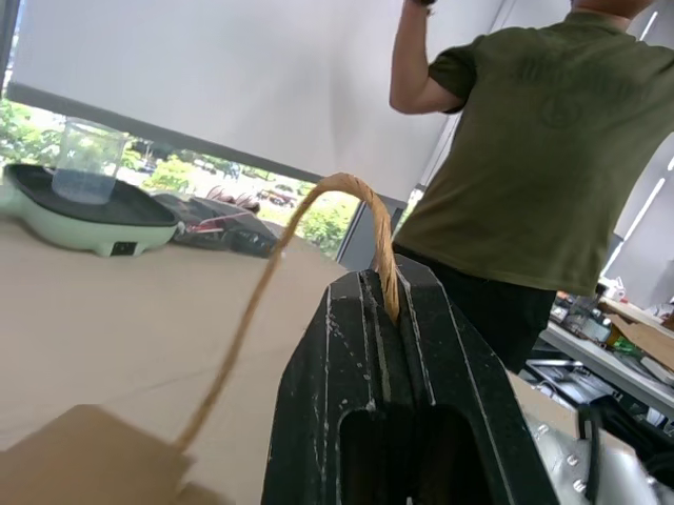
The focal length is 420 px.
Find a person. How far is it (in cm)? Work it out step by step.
Pixel: (548, 168)
Edges: (531, 27), (531, 348)
Apparent size = 348 − 27 = 321 px
Physical size ≈ 70.9 cm
Depth = focal length × physical size / apparent size = 420 × 70.9 / 321 = 92.8 cm
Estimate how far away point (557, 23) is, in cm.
92.0
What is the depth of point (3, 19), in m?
0.579
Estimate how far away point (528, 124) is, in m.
0.876
